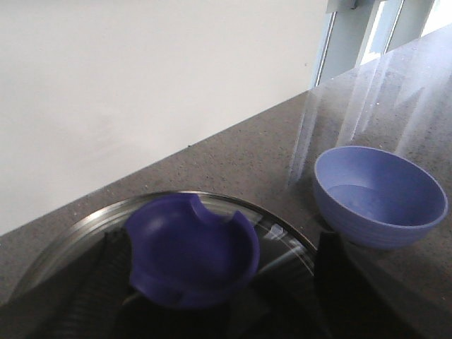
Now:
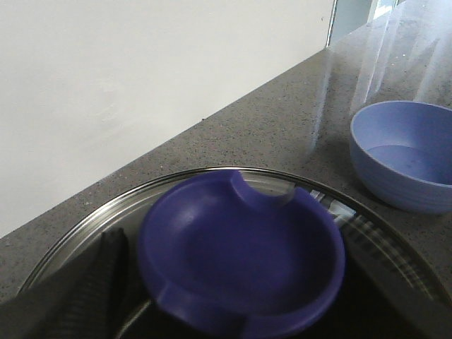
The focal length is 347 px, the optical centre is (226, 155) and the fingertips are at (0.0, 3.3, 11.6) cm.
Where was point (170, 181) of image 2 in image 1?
[149, 198]
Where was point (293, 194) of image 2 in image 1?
[233, 215]
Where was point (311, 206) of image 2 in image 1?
[244, 224]
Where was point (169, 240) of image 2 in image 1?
[141, 241]
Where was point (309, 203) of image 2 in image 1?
[243, 222]
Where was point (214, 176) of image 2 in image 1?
[178, 197]
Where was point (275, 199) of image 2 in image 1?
[221, 218]
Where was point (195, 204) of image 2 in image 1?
[162, 217]
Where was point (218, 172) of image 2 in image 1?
[182, 194]
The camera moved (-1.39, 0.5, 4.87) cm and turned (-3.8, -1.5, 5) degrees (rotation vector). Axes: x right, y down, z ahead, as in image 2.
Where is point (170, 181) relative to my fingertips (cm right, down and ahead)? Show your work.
In image 1: (149, 198)
Lens distortion: small
With the camera's turn undone = (149, 198) rotated by (3.8, 1.5, -5) degrees = (162, 181)
Parallax in x = 162 - 170 = -8 px, too small to triangulate
Depth by eye: about 19.1 cm
Right of the camera = (x - centre x) * depth / focal length = (170 - 226) * 19.1 / 347 = -3.1 cm
Down from the camera = (y - centre y) * depth / focal length = (181 - 155) * 19.1 / 347 = 1.4 cm
From the fingertips = (right, down, depth) - fingertips = (-3.1, 1.4, 19.1) - (0.0, 3.3, 11.6) = (-3.1, -1.9, 7.5) cm
Would closing now pinch that exact spot? no
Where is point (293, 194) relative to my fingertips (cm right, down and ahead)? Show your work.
In image 1: (233, 215)
Lens distortion: small
With the camera's turn undone = (233, 215) rotated by (3.8, 1.5, -5) degrees = (246, 190)
Parallax in x = 246 - 293 = -47 px
Pixels from centre = 246 - 226 = 20 px
Depth = (focal length * move right - pixels from centre * move ahead) / parallax = (347 * (-1.39) - 20 * 4.87) / (-47) = (-482.33 - 97.4) / (-47) = -579.73 / (-47) = 12.3 cm
Right of the camera = (x - centre x) * depth / focal length = (293 - 226) * 12.3 / 347 = 2.4 cm
Down from the camera = (y - centre y) * depth / focal length = (194 - 155) * 12.3 / 347 = 1.4 cm
From the fingertips = (right, down, depth) - fingertips = (2.4, 1.4, 12.3) - (0.0, 3.3, 11.6) = (2.4, -1.9, 0.7) cm
Would closing now pinch that exact spot? maybe
